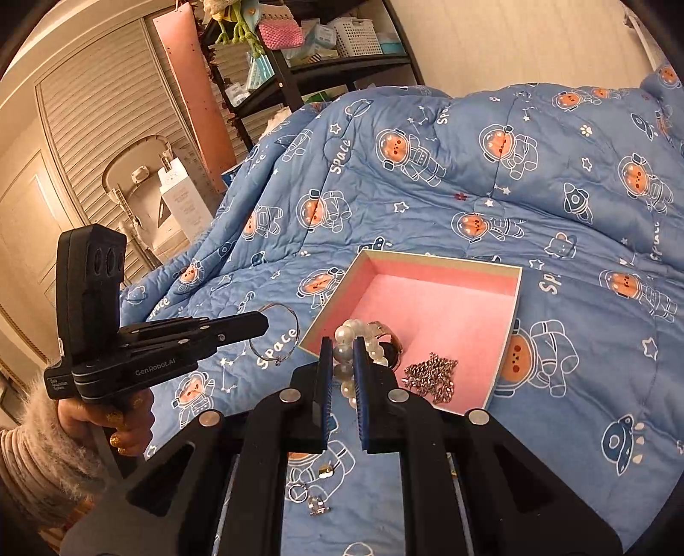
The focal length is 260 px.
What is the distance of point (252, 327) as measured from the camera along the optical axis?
186 millimetres

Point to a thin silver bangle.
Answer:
(277, 335)

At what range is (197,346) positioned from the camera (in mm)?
142

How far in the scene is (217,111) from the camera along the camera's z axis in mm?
875

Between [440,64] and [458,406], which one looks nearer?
[458,406]

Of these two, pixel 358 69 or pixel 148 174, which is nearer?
pixel 358 69

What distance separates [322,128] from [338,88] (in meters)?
1.26

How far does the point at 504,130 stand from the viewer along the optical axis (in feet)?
1.06

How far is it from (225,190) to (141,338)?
0.90 metres

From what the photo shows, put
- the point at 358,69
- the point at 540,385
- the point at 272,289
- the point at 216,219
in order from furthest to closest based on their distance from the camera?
the point at 358,69
the point at 216,219
the point at 272,289
the point at 540,385

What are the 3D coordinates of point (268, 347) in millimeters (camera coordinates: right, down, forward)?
(-100, 98, 344)

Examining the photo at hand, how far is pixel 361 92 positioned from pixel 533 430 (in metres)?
0.61

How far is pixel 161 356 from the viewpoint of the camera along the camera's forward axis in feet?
0.39

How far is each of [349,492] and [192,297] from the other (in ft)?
1.78

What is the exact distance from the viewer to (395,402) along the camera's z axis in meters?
0.07

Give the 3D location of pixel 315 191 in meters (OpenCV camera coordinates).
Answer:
(-0.049, -0.159, 0.479)

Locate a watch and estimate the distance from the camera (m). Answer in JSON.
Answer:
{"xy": [390, 342], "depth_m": 0.276}

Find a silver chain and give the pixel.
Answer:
(431, 372)

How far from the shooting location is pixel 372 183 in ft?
1.54

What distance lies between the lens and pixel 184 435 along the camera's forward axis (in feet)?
0.17
